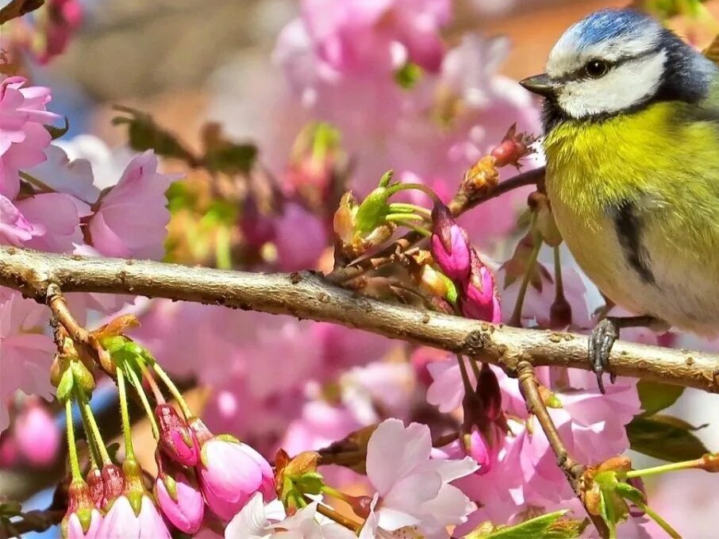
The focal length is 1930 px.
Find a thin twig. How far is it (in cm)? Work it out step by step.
Pixel: (552, 435)
Endpoints: (518, 364), (601, 534)
Apparent size = sqrt((601 - 518)**2 + (534 - 364)**2) = 189 px
True size ~ 3.4 cm
Distance = focal length * true size / apparent size = 1930 * 3.4 / 189 = 34.7 cm
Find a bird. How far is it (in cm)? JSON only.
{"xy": [677, 186], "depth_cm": 45.8}
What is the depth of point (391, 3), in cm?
50.2
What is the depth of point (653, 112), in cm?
48.5
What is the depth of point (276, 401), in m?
0.514
